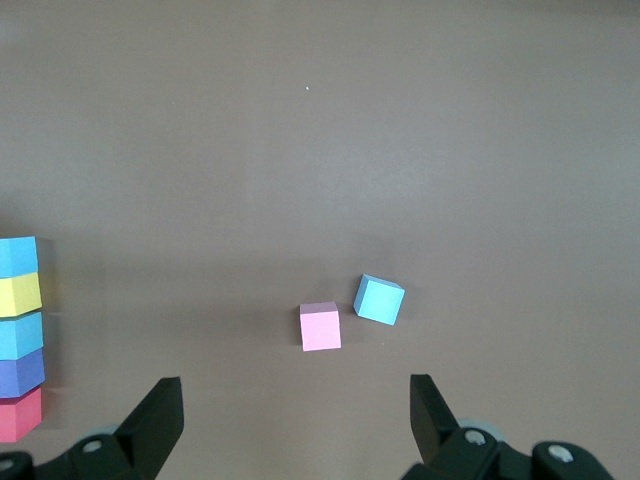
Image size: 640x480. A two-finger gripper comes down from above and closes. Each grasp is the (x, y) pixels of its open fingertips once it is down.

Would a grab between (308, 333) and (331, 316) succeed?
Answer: No

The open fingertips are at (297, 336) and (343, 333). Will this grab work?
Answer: Yes

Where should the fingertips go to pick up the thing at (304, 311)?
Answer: [[295, 327], [343, 322]]

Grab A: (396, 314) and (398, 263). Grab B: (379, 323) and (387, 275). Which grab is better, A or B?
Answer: B

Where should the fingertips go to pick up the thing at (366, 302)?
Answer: [[375, 271], [375, 322]]

